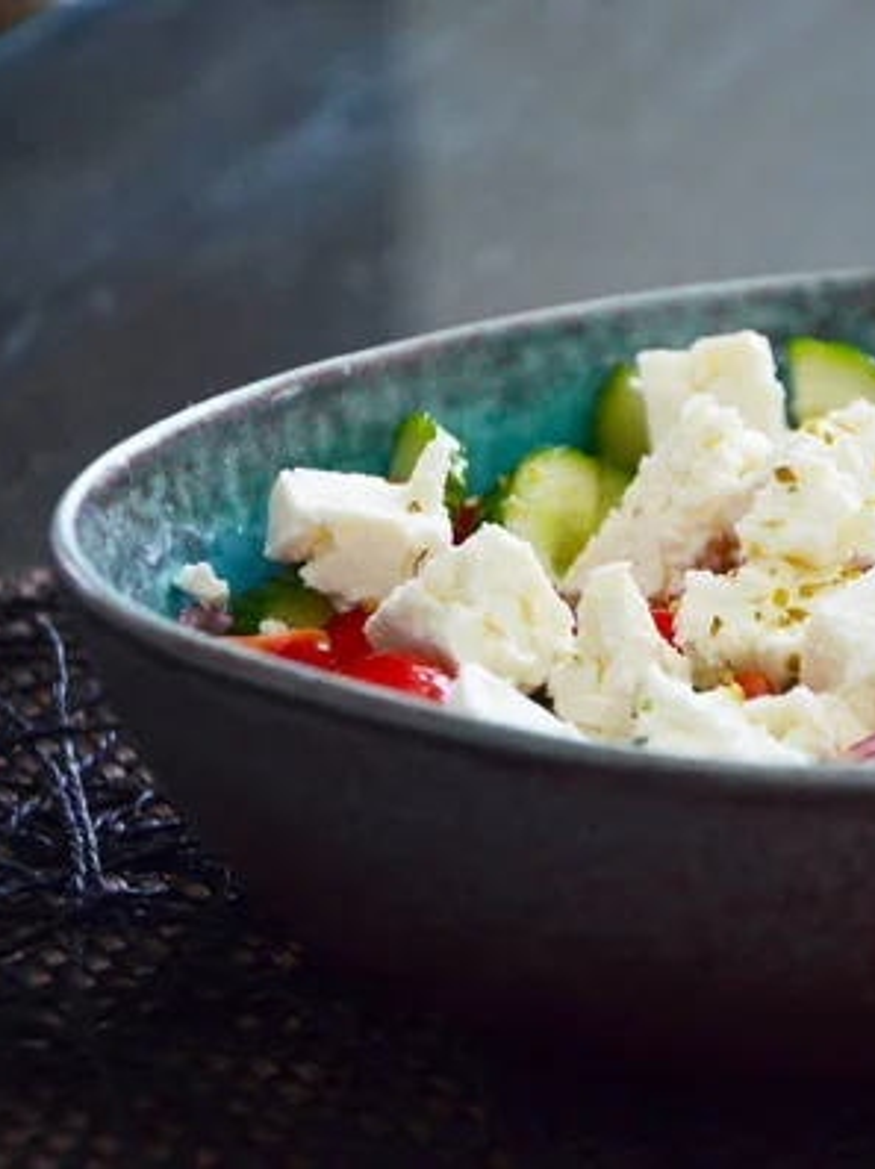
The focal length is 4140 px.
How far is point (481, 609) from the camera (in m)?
0.46
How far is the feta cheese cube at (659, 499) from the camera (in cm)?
48.7
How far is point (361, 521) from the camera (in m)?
0.48
